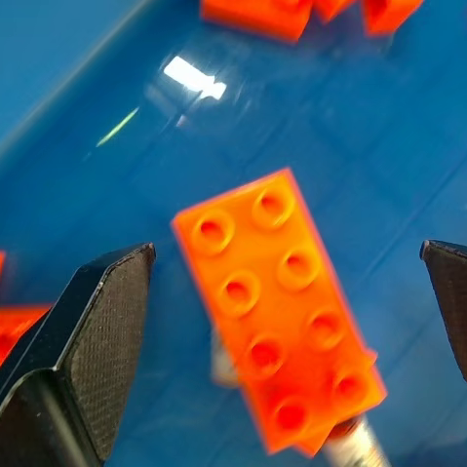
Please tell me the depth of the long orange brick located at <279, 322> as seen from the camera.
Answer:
8.7 cm
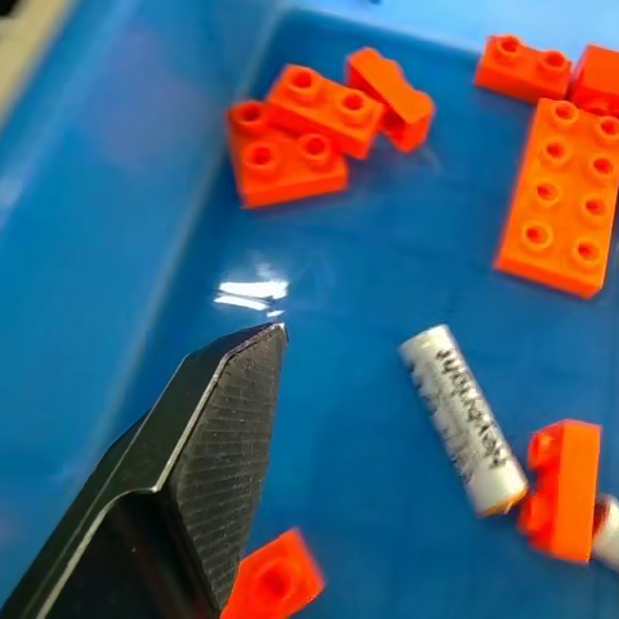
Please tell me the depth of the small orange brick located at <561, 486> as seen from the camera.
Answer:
11.9 cm
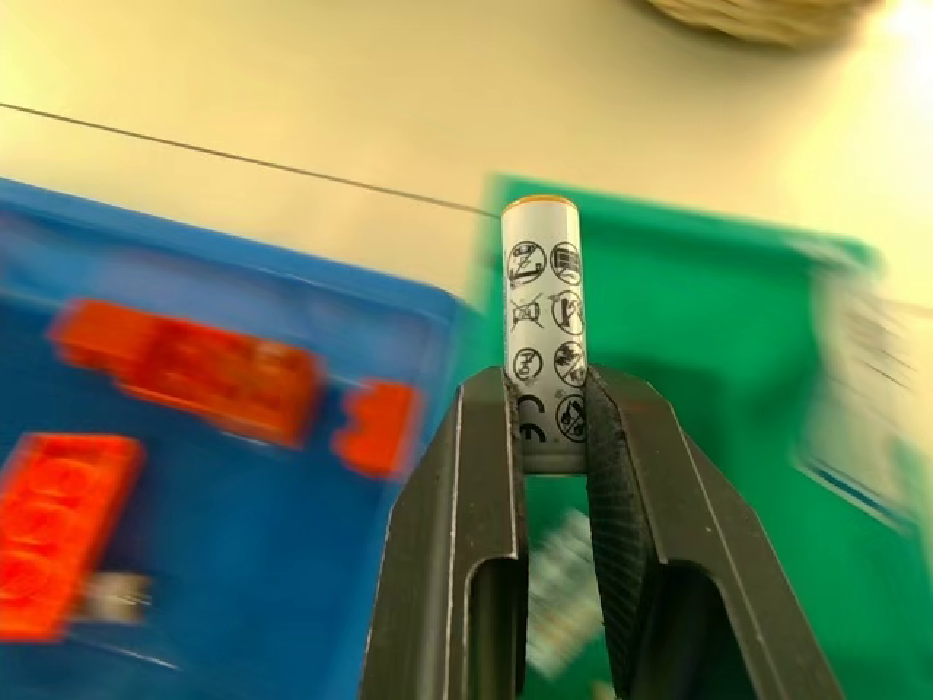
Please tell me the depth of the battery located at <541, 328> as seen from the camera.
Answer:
9.4 cm
